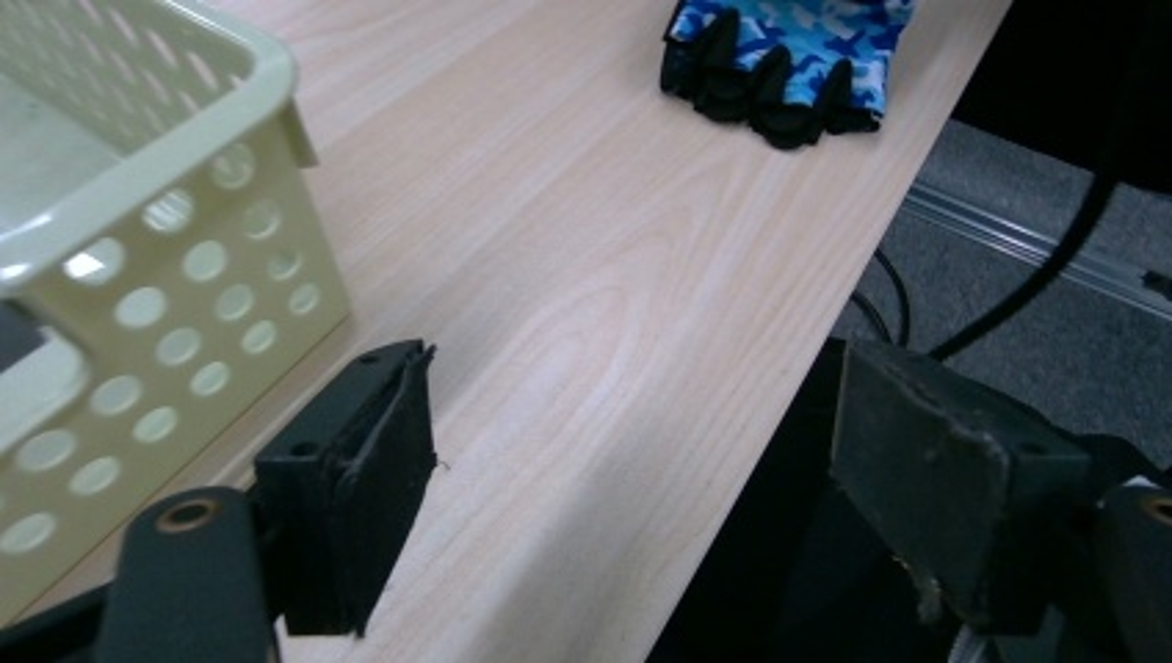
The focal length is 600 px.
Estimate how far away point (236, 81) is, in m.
0.131
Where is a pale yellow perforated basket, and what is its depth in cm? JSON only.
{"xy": [169, 272], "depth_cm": 12.0}
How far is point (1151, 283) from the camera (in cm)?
109.2
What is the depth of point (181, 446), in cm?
14.9
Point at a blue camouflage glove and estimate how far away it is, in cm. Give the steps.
Pixel: (775, 62)
Edges: (662, 74), (885, 74)
Size in pixels = 885 - 662 = 223 px
Physical size: about 8.7 cm
Distance from the camera = focal length * physical size / size in pixels = 600 * 8.7 / 223 = 23.4 cm
